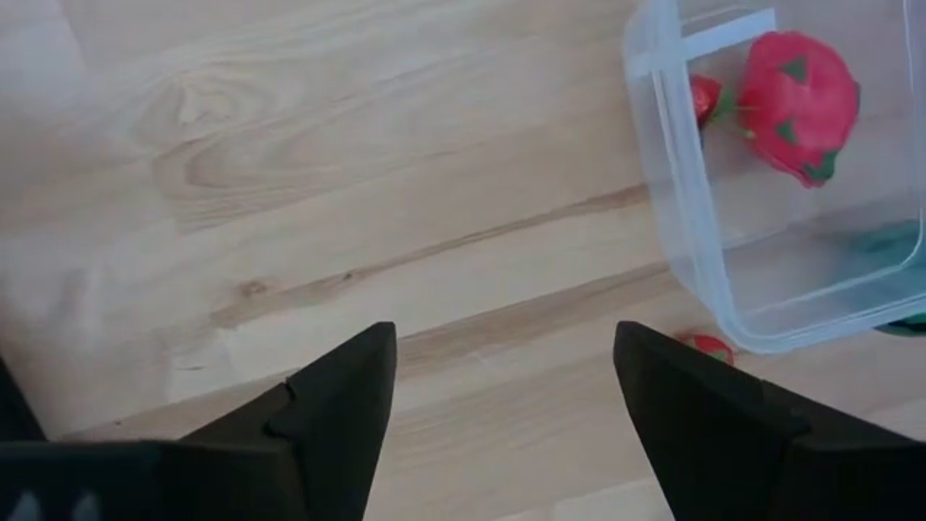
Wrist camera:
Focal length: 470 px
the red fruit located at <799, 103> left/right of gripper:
Right.
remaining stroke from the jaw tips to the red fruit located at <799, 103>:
5.1 inches.
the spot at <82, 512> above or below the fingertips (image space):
Below.
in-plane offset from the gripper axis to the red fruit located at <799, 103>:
5.6 inches to the right, 2.1 inches up.
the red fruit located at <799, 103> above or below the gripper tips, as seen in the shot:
Above.
